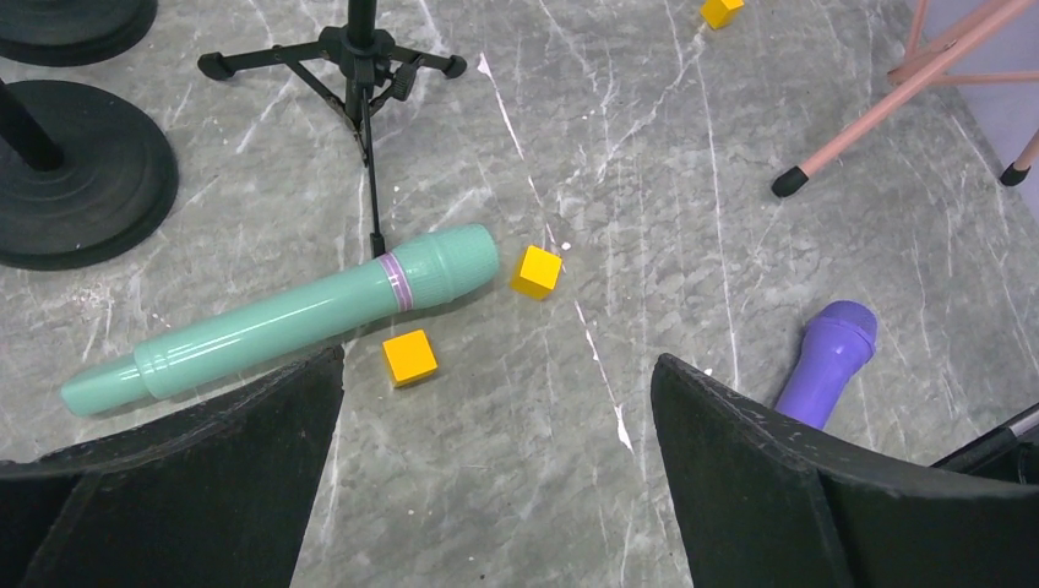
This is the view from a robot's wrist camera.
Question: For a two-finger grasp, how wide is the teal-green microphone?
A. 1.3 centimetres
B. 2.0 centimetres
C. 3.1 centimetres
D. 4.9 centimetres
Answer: C. 3.1 centimetres

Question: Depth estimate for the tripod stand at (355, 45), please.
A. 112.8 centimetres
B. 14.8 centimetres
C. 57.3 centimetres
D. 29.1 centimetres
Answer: D. 29.1 centimetres

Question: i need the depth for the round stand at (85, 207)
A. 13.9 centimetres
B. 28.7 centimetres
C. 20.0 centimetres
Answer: B. 28.7 centimetres

